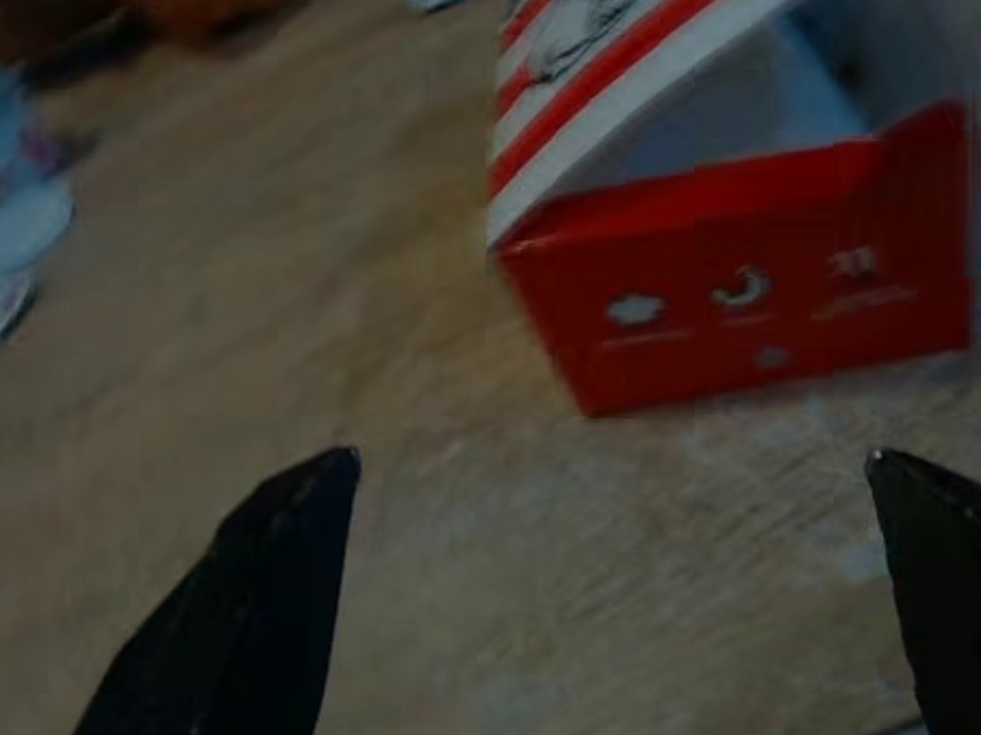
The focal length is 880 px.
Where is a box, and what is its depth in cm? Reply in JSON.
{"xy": [736, 126], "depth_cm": 19.0}
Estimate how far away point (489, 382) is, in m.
0.280
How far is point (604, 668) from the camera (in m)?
0.207
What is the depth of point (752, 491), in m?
0.225
